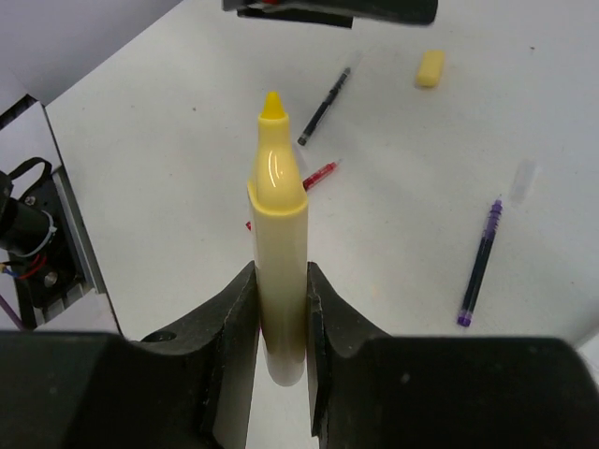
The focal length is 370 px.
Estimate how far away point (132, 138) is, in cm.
52.2
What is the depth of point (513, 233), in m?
0.31
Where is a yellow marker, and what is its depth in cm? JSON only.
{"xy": [277, 195], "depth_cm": 8.6}
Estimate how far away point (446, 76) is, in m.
0.40
